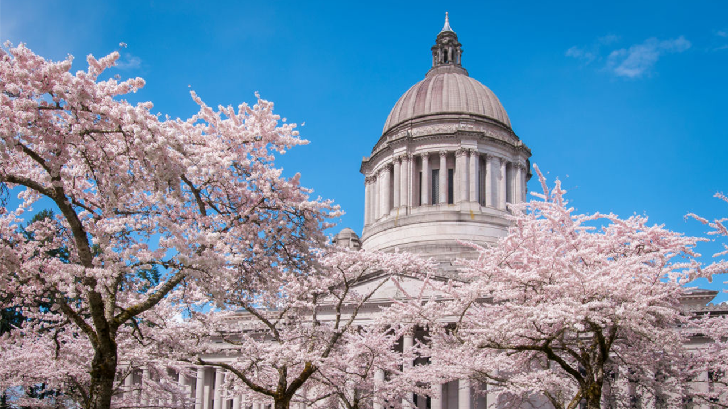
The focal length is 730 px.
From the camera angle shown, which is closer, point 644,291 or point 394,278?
point 644,291

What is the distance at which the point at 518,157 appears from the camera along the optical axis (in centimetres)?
6034

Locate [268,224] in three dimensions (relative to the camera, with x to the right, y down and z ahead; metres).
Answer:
(-2.17, 0.44, 16.44)

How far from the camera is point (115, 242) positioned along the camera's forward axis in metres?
15.1

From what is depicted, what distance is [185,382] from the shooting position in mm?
56312

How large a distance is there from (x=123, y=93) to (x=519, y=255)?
12341 millimetres

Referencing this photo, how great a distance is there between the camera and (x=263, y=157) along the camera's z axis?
17.2m

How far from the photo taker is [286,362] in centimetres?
2348

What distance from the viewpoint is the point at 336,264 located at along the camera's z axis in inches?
1033

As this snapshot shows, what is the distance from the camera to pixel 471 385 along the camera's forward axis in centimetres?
3372

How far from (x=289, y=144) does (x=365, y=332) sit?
20.9 meters

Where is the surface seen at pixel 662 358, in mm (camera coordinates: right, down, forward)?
(9810, 5059, 23891)

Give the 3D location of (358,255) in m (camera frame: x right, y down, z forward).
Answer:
(-0.22, 1.87, 26.62)

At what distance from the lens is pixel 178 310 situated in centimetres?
2919

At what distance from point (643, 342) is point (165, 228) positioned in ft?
50.6

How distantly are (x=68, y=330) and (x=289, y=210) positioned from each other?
20.9 meters

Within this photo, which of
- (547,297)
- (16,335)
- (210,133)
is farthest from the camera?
(16,335)

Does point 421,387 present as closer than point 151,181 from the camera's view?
No

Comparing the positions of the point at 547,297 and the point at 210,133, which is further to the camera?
the point at 547,297

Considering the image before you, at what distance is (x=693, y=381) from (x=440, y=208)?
3191 cm

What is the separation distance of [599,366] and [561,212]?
15.5ft

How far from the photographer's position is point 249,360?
84.8 ft

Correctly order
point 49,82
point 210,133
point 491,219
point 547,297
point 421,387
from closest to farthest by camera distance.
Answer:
point 49,82 < point 210,133 < point 547,297 < point 421,387 < point 491,219
